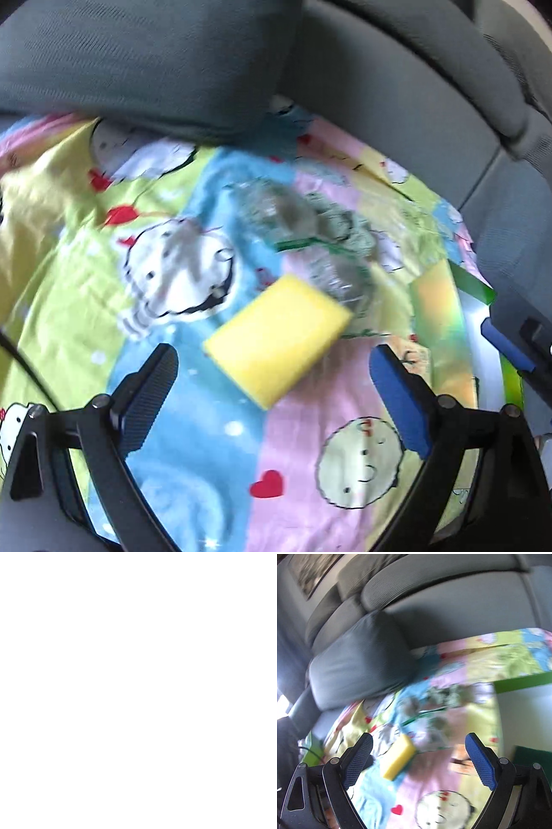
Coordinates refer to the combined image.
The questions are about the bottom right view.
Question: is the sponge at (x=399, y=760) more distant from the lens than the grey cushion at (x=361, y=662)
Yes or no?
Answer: no

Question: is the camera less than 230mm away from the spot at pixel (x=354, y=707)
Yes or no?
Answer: no

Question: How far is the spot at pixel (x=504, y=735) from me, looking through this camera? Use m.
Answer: 0.187m

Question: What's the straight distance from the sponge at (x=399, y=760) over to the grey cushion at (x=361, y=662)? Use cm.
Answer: 37.6cm

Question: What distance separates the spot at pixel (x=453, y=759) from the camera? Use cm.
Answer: 19.1cm

